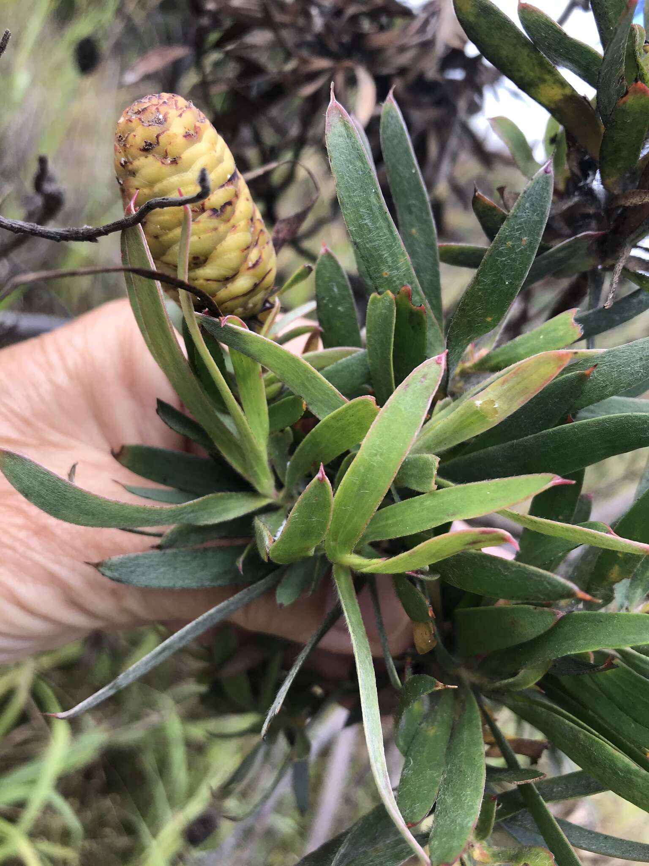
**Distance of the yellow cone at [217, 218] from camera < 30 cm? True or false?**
True.

